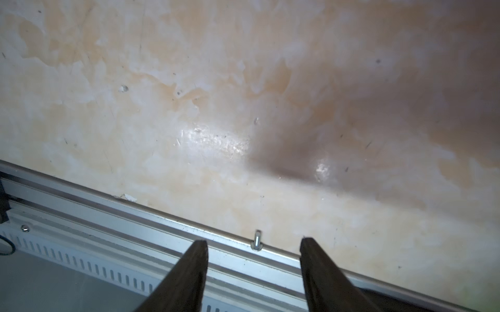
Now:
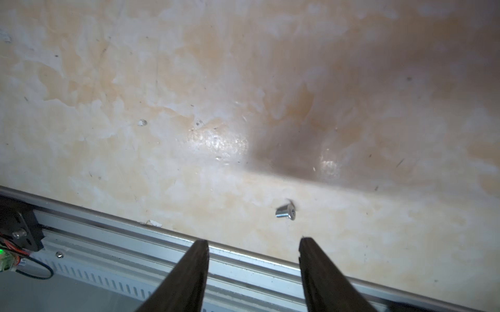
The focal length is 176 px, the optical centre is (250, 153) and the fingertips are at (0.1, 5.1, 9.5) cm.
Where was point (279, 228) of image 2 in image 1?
[254, 207]
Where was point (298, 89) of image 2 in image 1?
[276, 64]
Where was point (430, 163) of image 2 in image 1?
[395, 146]
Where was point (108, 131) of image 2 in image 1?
[88, 96]
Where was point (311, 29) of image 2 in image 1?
[291, 6]
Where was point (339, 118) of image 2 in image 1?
[314, 96]
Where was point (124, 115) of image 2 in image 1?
[105, 80]
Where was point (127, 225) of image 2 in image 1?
[101, 199]
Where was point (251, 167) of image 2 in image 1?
[229, 142]
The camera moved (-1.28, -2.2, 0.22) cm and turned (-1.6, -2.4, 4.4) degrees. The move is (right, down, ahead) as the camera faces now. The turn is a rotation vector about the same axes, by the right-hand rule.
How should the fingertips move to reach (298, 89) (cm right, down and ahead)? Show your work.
Same point in image 1: (276, 64)
Lens distortion: small
Corrected for the turn = (276, 64) rotated by (1.6, 2.4, -4.4) degrees = (277, 55)
Shift in y = 55 - 89 = -34 px
Pixels from centre = 55 - 153 = -98 px
Depth = (focal length * move down - pixels from centre * move ahead) / shift = (176 * (-2.2) - (-98) * 0.22) / (-34) = (-387.2 - (-21.56)) / (-34) = -365.64 / (-34) = 10.8 cm
Right of the camera ~ 2.9 cm
Down from the camera ~ -3.7 cm
Offset = (right, down, depth) - fingertips = (2.9, -3.7, 10.8) - (0.1, 5.1, 9.5) = (2.8, -8.8, 1.3) cm
If I closed now, would that point be between the fingertips? no
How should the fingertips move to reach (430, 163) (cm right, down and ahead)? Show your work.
Same point in image 1: (395, 146)
Lens distortion: small
Corrected for the turn = (395, 146) rotated by (1.6, 2.4, -4.4) degrees = (407, 129)
Shift in y = 129 - 163 = -34 px
Pixels from centre = 129 - 153 = -24 px
Depth = (focal length * move down - pixels from centre * move ahead) / shift = (176 * (-2.2) - (-24) * 0.22) / (-34) = (-387.2 - (-5.28)) / (-34) = -381.92 / (-34) = 11.2 cm
Right of the camera = (x - centre x) * depth / focal length = (430 - 250) * 11.2 / 176 = 11.5 cm
Down from the camera = (y - centre y) * depth / focal length = (163 - 153) * 11.2 / 176 = 0.6 cm
Offset = (right, down, depth) - fingertips = (11.5, 0.6, 11.2) - (0.1, 5.1, 9.5) = (11.4, -4.5, 1.7) cm
If I closed now, would that point be between the fingertips? no
